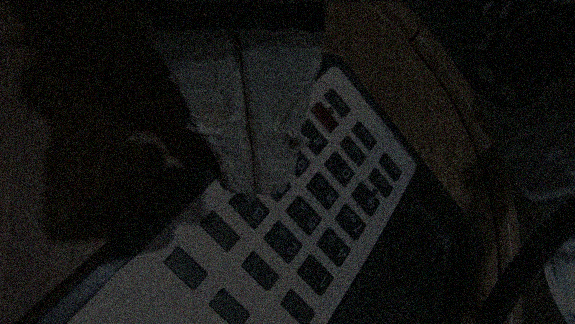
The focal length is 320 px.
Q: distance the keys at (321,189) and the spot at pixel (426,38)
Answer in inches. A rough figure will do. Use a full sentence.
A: The spot at pixel (426,38) lies at a distance from the keys at (321,189) of about 6 in.
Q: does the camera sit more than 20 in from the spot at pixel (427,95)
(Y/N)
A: N.
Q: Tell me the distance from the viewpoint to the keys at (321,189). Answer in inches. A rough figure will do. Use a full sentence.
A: The camera's distance to the keys at (321,189) comes out to 6 in.
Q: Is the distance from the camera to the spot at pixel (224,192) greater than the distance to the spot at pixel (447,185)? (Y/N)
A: N.
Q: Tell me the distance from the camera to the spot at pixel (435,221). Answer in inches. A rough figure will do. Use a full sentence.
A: From the lens, the spot at pixel (435,221) is about 8 in away.
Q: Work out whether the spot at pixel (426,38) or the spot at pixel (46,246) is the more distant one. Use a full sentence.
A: Between the spot at pixel (426,38) and the spot at pixel (46,246), the object deeper in the scene is the spot at pixel (426,38).
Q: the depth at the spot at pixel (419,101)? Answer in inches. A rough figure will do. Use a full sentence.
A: The range from the camera to the spot at pixel (419,101) is 9 in.
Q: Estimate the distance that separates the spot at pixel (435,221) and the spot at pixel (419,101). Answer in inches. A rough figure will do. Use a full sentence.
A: The spot at pixel (435,221) and the spot at pixel (419,101) are 3 in apart.
